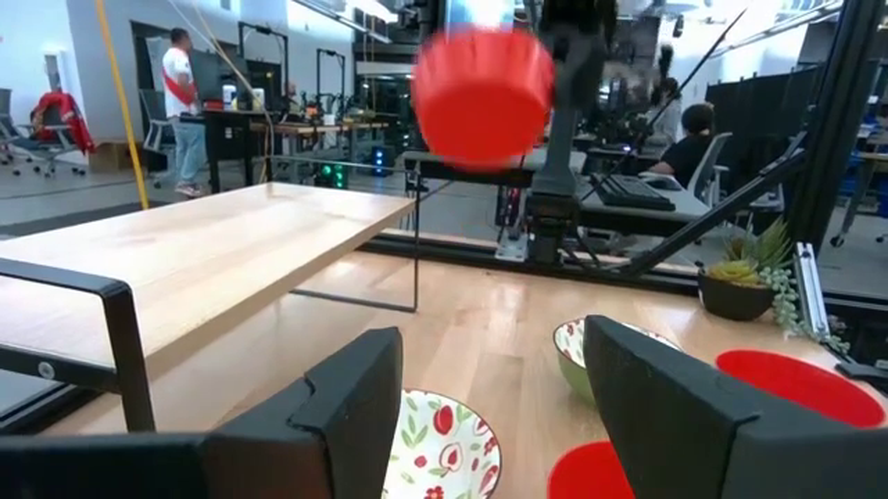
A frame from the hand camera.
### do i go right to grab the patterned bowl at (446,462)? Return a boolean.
False

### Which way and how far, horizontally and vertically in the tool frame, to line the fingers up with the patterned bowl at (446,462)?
Go 12 millimetres left and 184 millimetres down.

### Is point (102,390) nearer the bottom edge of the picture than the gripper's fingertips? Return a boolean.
True.

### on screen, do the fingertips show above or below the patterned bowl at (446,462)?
In the photo, the fingertips are above the patterned bowl at (446,462).

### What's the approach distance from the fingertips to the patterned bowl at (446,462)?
144 millimetres more.

